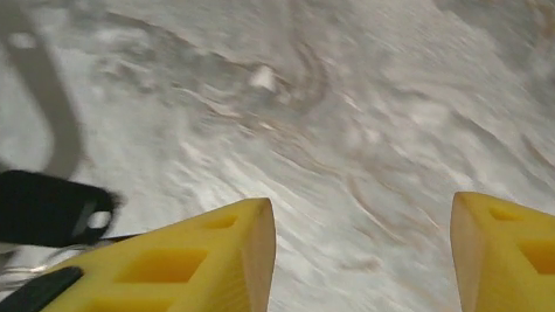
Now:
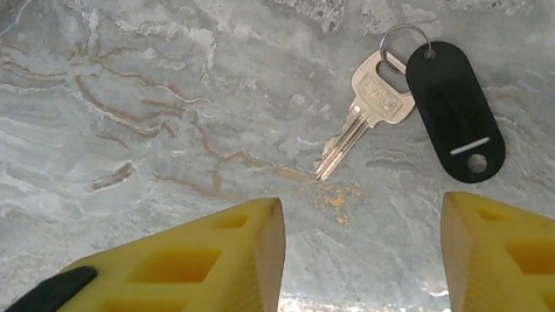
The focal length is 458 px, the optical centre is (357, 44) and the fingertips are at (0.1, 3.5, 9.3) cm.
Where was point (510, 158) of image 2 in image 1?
out of view
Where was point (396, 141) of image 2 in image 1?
out of view
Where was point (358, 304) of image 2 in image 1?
out of view
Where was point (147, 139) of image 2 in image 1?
[396, 245]
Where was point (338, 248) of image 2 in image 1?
out of view
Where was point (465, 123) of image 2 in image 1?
out of view
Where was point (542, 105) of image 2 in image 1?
out of view
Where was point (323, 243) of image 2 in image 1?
out of view
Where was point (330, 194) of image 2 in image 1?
out of view
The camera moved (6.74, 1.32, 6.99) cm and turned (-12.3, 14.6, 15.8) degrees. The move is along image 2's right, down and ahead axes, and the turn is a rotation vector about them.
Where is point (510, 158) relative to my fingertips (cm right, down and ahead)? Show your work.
Same point in image 1: out of view, so can't triangulate
Depth by eye ≈ 14.8 cm
Right of the camera = (x - centre x) × depth / focal length = (510 - 357) × 14.8 / 458 = 4.9 cm
Down from the camera = (y - centre y) × depth / focal length = (158 - 44) × 14.8 / 458 = 3.7 cm
Offset = (right, down, depth) - fingertips = (4.9, 3.7, 14.8) - (0.1, 3.5, 9.3) = (4.8, 0.2, 5.5) cm
Between the fingers? no
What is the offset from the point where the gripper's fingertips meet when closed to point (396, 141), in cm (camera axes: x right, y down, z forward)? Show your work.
Same point in image 1: out of view, so can't triangulate
Depth by eye ≈ 16.0 cm
Right of the camera = (x - centre x) × depth / focal length = (396 - 357) × 16.0 / 458 = 1.4 cm
Down from the camera = (y - centre y) × depth / focal length = (141 - 44) × 16.0 / 458 = 3.4 cm
Offset = (right, down, depth) - fingertips = (1.4, 3.4, 16.0) - (0.1, 3.5, 9.3) = (1.3, -0.1, 6.7) cm
Between the fingers? no
